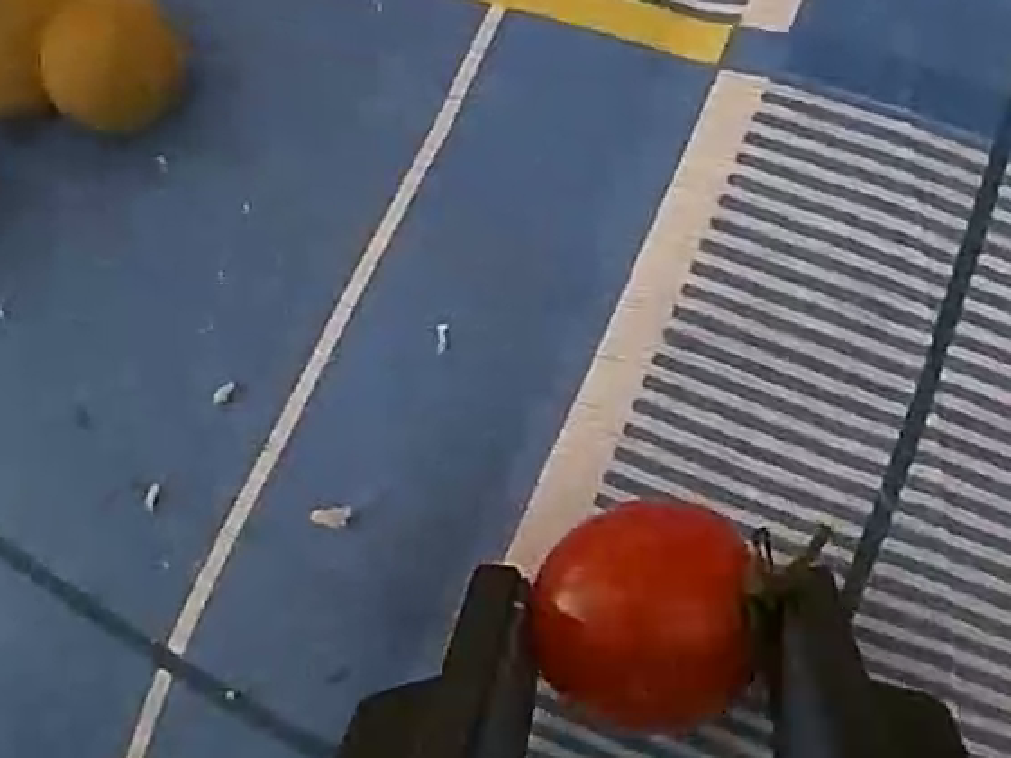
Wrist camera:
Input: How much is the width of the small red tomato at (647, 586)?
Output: Around 22 mm, I'd say.
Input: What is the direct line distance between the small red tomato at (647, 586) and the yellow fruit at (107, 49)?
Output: 117 mm
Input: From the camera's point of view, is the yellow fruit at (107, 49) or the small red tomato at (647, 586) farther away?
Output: Farther: the yellow fruit
